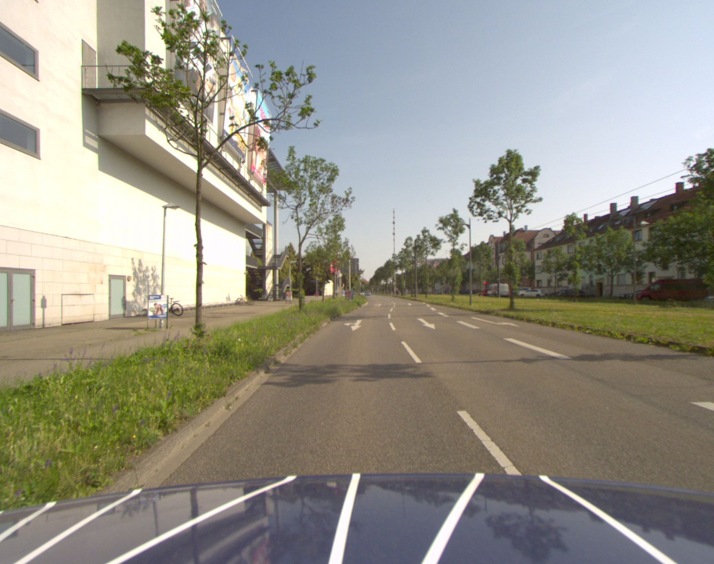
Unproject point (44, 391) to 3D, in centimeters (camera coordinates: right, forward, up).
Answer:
(-450, 522, -158)

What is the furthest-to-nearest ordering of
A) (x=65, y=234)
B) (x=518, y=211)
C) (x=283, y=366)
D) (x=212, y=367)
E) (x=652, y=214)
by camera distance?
(x=652, y=214) → (x=518, y=211) → (x=65, y=234) → (x=283, y=366) → (x=212, y=367)

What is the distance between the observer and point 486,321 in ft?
56.0

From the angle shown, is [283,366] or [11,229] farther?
[11,229]

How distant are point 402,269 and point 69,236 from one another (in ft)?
208

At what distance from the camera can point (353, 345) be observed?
36.0ft

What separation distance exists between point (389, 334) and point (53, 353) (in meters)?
9.67

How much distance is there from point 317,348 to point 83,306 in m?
11.9

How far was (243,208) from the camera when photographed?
31317 mm

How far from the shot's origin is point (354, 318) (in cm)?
2066

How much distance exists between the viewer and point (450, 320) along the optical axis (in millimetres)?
18165

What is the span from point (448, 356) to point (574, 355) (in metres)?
2.93

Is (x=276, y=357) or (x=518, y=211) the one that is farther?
(x=518, y=211)

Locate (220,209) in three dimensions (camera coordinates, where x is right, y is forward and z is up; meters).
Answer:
(-11.64, 31.40, 6.19)

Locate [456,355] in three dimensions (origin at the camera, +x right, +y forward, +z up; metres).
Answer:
(2.46, 8.97, -1.82)

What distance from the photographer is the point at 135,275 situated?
19.4 metres

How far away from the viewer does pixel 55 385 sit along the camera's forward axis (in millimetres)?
5245

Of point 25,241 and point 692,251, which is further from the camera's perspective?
point 692,251

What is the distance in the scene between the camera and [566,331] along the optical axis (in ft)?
40.7

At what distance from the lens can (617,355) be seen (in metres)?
8.44

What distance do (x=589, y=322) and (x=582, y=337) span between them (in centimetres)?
323

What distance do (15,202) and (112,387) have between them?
1182cm

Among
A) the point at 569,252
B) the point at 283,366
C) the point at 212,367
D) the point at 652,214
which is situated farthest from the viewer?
the point at 569,252
